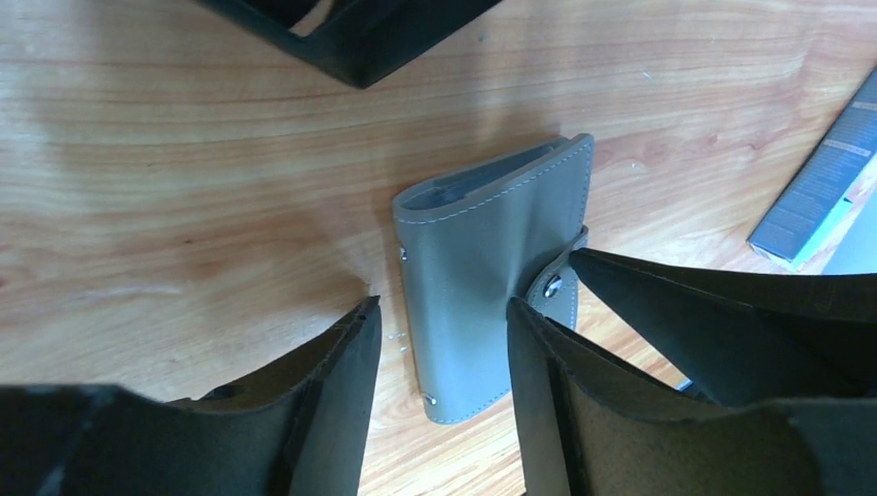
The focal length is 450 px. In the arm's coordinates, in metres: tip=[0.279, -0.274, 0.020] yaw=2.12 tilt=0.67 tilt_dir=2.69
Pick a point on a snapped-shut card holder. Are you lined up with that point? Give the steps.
Snapped-shut card holder: pixel (486, 238)
Going straight down, the gripper lands at: (442, 304)
Gap right in the image ≈ 0.012 m
Gap up in the image ≈ 0.025 m
Image right, in the arm's axes = (cos(yaw), sin(yaw)) = (cos(2.12), sin(2.12)) = (-0.522, 0.853)
Image up, in the arm's axes = (-sin(yaw), cos(yaw)) = (-0.853, -0.522)
Move = gap right · image right + gap up · image up = 0.012 · (-0.522, 0.853) + 0.025 · (-0.853, -0.522) = (-0.028, -0.003) m
New position = tip + move = (0.279, -0.274) + (-0.028, -0.003) = (0.251, -0.277) m
Length of the move = √((-0.028)² + (-0.003)²) = 0.028 m
Lined up (within 0.02 m)? 0.028 ≥ 0.02, so no
